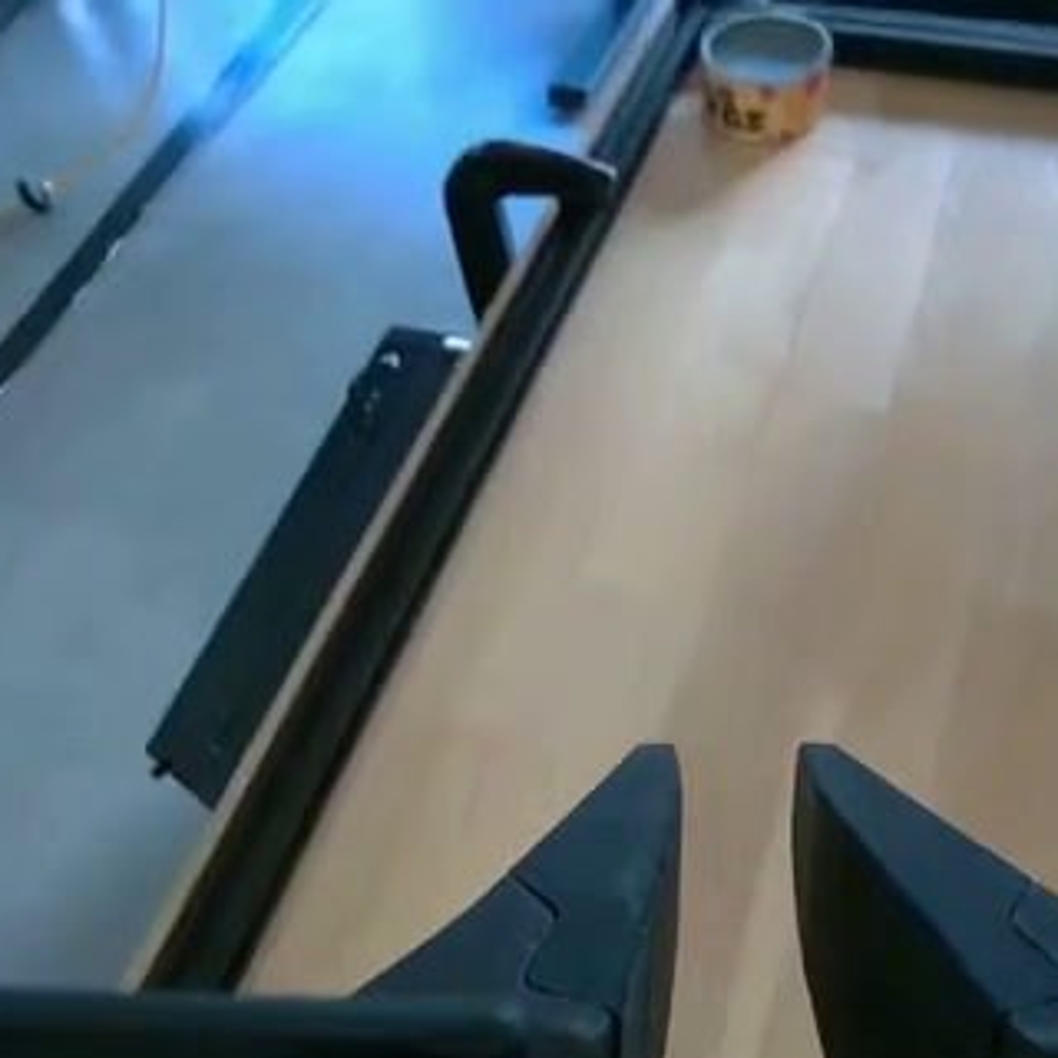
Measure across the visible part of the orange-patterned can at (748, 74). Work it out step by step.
Actual size: about 6.0 cm
Opposite edges: (702, 74), (828, 74)
Apparent size = 828 - 702 = 126 px
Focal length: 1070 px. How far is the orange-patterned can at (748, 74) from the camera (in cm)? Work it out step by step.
Depth = focal length * actual size / apparent size = 1070 * 6.0 / 126 = 51.0 cm
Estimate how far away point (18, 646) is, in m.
1.446
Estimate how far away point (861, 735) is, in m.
0.364
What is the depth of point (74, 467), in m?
1.618
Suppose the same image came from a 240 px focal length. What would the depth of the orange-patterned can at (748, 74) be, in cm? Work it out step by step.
Depth = focal length * actual size / apparent size = 240 * 6.0 / 126 = 11.4 cm
